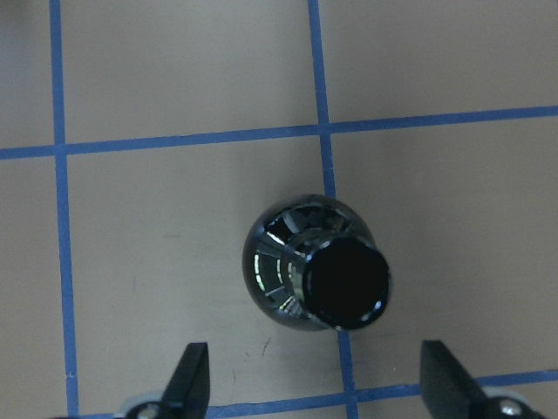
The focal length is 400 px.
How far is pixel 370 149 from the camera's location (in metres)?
0.371

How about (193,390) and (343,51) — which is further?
(343,51)

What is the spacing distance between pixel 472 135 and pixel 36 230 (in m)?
0.406

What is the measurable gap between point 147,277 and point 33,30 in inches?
9.88

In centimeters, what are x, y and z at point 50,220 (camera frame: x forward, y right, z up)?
(36.0, -20.8, -1.0)

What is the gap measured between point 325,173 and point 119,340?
0.236m

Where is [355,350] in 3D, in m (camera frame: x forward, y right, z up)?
(0.358, 0.064, -0.126)

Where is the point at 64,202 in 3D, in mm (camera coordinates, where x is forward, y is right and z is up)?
(362, -196, 5)

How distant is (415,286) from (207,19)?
31.1 centimetres

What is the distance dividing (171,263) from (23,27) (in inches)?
10.15

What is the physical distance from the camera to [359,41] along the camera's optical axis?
0.377m

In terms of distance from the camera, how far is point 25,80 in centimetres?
36.8

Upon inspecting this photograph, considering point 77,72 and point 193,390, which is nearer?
point 193,390

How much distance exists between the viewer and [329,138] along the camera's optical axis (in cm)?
37.1

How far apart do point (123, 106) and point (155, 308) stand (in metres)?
0.185

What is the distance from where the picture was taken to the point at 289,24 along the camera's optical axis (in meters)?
0.377

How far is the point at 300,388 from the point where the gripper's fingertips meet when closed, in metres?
0.218

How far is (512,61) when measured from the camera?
0.380 m

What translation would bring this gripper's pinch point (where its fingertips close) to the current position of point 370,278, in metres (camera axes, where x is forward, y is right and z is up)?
(-0.049, 0.013, 0.039)

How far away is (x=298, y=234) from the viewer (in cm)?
19.0

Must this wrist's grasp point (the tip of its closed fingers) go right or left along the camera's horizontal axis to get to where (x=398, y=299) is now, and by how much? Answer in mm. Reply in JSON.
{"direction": "right", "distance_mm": 92}

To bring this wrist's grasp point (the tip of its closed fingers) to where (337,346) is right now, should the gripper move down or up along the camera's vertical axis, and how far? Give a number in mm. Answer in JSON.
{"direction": "down", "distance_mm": 64}

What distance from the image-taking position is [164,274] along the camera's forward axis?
359mm

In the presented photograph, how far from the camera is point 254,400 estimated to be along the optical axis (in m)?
0.353

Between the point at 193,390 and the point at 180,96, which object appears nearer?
the point at 193,390
